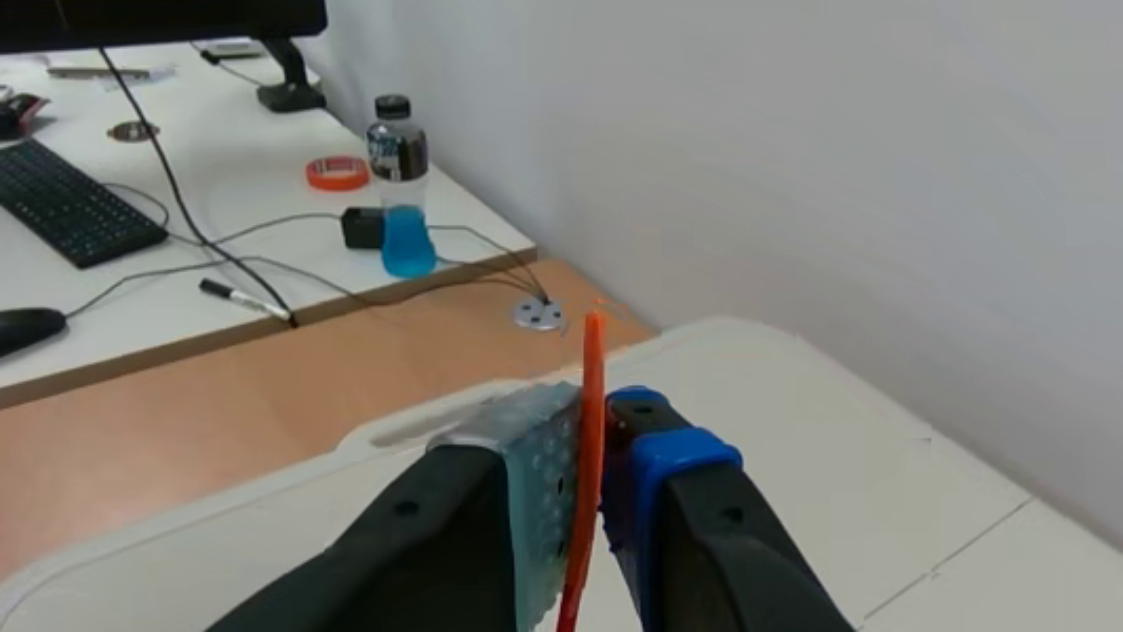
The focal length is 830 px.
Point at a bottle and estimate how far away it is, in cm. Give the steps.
Position in the image: (397, 142)
Edge pixels: (393, 95), (409, 277)
Apparent span = √((409 − 393)² + (277 − 95)²) = 183 px
Real span ≈ 22.7 cm
Distance from the camera = focal length × real span / apparent span = 830 × 22.7 / 183 = 103.0 cm
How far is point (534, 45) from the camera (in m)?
1.023
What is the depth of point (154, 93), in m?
1.472
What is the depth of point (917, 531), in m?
0.511
